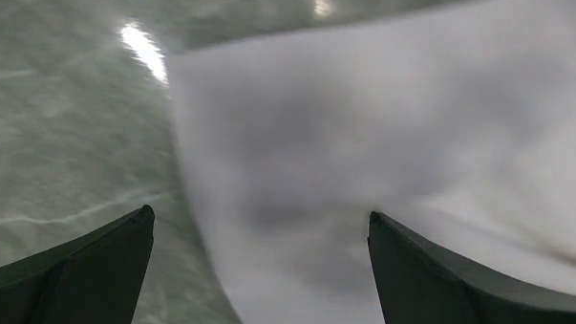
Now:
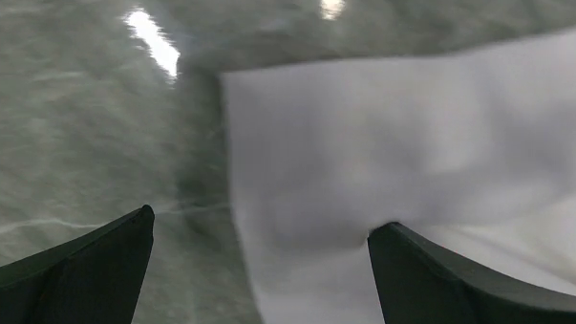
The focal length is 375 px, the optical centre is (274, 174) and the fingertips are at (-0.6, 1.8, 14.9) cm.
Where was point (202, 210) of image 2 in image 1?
[158, 198]
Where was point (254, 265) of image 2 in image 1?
[217, 250]
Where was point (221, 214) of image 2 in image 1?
[177, 201]
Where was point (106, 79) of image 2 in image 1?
[54, 75]
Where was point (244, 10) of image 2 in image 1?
out of view
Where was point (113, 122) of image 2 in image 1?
[65, 117]
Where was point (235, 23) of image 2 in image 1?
[170, 12]
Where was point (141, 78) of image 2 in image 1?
[88, 72]
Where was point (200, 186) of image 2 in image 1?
[153, 174]
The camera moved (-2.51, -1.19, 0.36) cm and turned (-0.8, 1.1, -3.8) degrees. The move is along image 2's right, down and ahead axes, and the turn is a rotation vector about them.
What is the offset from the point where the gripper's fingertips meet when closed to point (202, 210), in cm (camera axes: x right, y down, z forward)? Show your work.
Match in image 1: (158, 198)
Lens distortion: small
With the camera's turn undone = (158, 198) rotated by (0.8, -1.1, 3.8) degrees = (149, 185)
Disparity in x = 149 - 202 = -53 px
Pixels from centre = 149 - 274 = -125 px
Depth = (focal length * move right - pixels from centre * move ahead) / disparity = (375 * (-2.51) - (-125) * 0.36) / (-53) = (-941.25 - (-45)) / (-53) = -896.25 / (-53) = 16.9 cm
Right of the camera = (x - centre x) * depth / focal length = (202 - 274) * 16.9 / 375 = -3.2 cm
Down from the camera = (y - centre y) * depth / focal length = (210 - 174) * 16.9 / 375 = 1.6 cm
From the fingertips = (right, down, depth) - fingertips = (-3.2, 1.6, 16.9) - (-0.6, 1.8, 14.9) = (-2.6, -0.2, 2.0) cm
Is that point where the fingertips would close? maybe
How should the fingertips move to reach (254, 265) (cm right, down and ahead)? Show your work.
Match in image 1: (217, 250)
Lens distortion: small
With the camera's turn undone = (217, 250) rotated by (0.8, -1.1, 3.8) degrees = (205, 241)
Disparity in x = 205 - 254 = -49 px
Pixels from centre = 205 - 274 = -69 px
Depth = (focal length * move right - pixels from centre * move ahead) / disparity = (375 * (-2.51) - (-69) * 0.36) / (-49) = (-941.25 - (-24.84)) / (-49) = -916.41 / (-49) = 18.7 cm
Right of the camera = (x - centre x) * depth / focal length = (254 - 274) * 18.7 / 375 = -1.0 cm
Down from the camera = (y - centre y) * depth / focal length = (265 - 174) * 18.7 / 375 = 4.5 cm
From the fingertips = (right, down, depth) - fingertips = (-1.0, 4.5, 18.7) - (-0.6, 1.8, 14.9) = (-0.4, 2.7, 3.8) cm
Is that point where the fingertips would close? no
